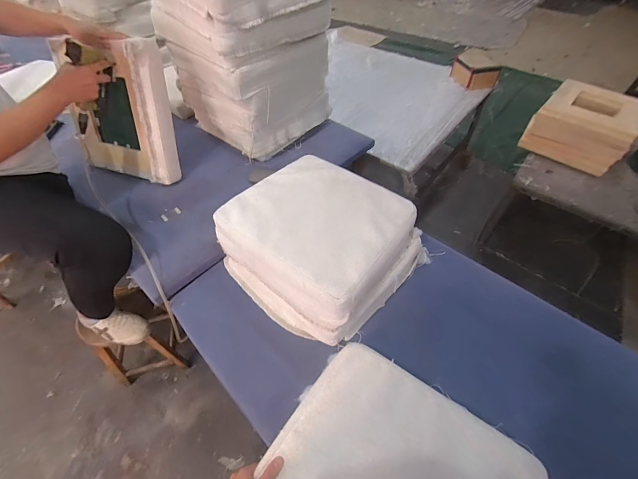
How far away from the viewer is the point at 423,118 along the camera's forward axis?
5.147 ft

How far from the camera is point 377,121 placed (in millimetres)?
1590

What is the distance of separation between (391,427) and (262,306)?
437mm

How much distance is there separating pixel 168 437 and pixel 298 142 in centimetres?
133.5

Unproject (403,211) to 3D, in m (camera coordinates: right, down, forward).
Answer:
(0.240, -0.080, 0.855)

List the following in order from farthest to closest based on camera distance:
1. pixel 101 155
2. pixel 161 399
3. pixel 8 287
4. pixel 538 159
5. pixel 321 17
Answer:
pixel 8 287 > pixel 538 159 > pixel 161 399 > pixel 101 155 > pixel 321 17

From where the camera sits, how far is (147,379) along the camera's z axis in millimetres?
1410

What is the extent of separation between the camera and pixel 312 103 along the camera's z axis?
1.229 m

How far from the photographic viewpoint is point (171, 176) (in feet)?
3.569

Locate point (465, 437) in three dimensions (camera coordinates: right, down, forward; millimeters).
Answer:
(278, 377, 570)

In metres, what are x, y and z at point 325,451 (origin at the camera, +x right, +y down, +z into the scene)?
(0.012, 0.402, 0.570)

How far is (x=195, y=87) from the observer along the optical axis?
1115 mm

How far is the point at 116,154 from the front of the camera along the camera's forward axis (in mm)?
1123

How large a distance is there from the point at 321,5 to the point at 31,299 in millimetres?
2024

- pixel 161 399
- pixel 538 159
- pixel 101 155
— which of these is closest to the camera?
pixel 101 155

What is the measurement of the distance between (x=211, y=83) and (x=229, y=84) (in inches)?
5.19

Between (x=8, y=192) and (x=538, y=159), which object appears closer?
(x=8, y=192)

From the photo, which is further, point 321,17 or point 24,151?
point 321,17

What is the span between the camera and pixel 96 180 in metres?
1.091

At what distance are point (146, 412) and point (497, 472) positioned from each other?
1309 mm

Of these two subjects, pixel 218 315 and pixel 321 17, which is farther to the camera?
pixel 321 17

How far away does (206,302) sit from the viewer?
830mm

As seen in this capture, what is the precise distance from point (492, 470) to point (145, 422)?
1296mm
